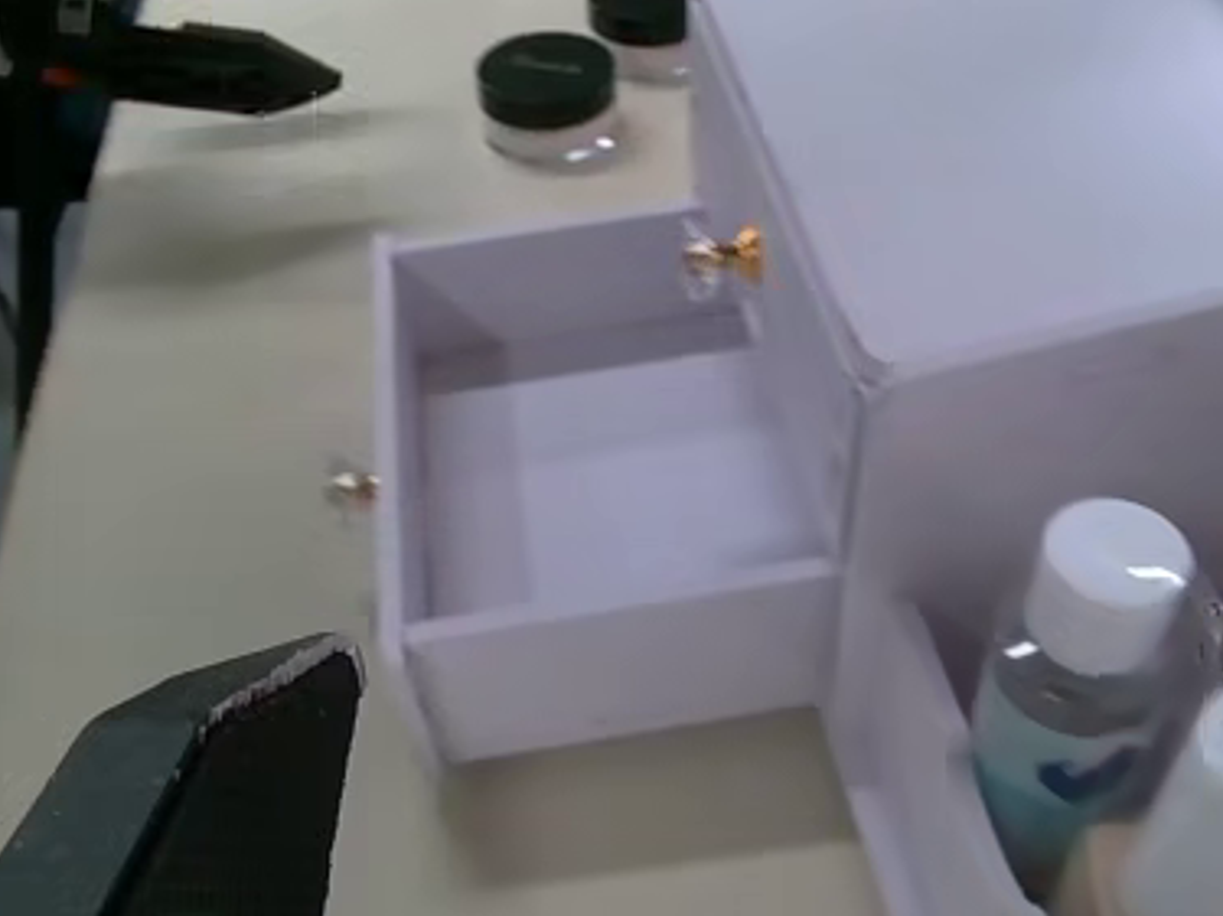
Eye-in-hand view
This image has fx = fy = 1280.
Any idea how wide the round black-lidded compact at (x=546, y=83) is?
about 49 millimetres
